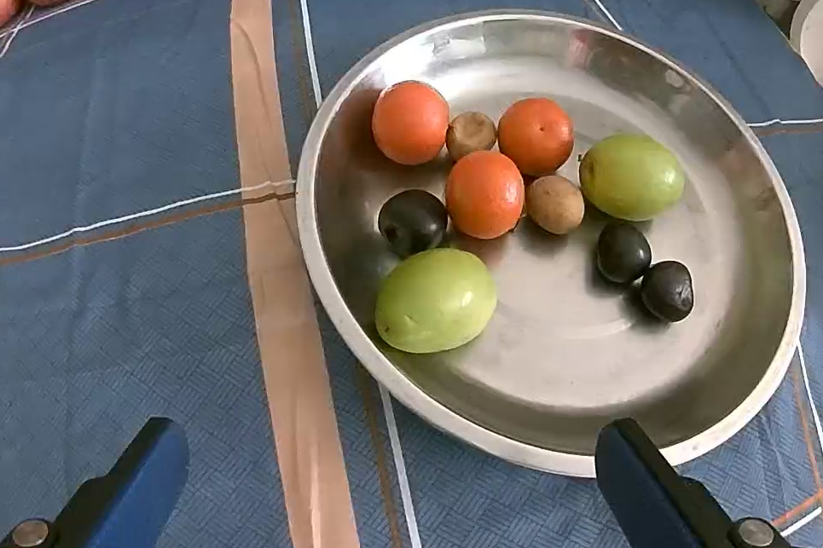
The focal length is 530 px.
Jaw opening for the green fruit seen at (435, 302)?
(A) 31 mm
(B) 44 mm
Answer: (B)
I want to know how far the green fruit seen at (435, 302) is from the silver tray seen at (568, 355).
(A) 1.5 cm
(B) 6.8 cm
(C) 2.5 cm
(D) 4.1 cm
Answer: (B)
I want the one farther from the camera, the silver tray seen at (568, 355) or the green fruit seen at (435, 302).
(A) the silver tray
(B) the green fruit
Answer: (A)
